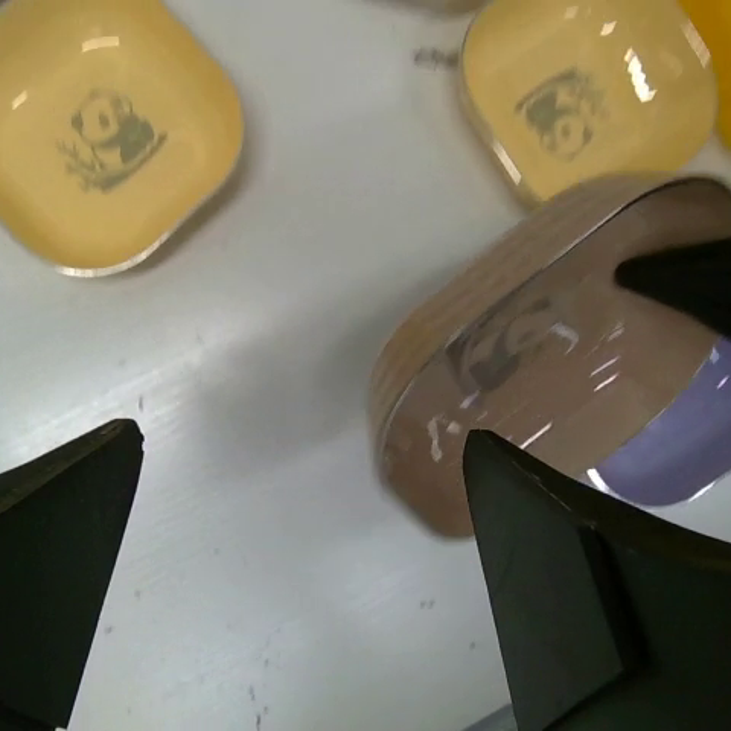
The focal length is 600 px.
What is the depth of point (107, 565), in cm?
13.1
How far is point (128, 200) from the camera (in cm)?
34.3
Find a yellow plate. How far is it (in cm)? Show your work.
Pixel: (582, 90)
Edges: (469, 112), (707, 56)
Size in the image = sqrt((707 - 469)^2 + (112 - 56)^2) = 244 px
Physical size: about 15.3 cm
Distance = focal length * physical size / size in the image = 600 * 15.3 / 244 = 37.6 cm
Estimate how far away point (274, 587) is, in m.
0.355
